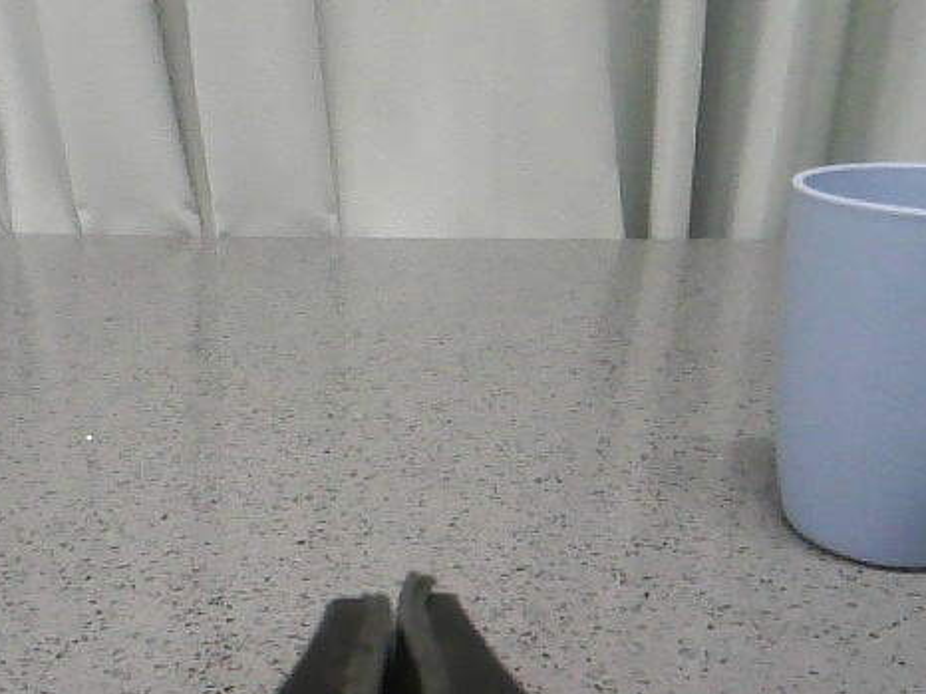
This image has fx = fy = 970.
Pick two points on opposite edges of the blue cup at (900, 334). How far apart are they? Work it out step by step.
Actual span ≈ 12.2 cm
Edge pixels: (900, 164), (900, 569)
Apparent span = 569 - 164 = 405 px
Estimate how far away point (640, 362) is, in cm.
44.5
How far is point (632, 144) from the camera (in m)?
0.659
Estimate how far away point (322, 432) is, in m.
0.377
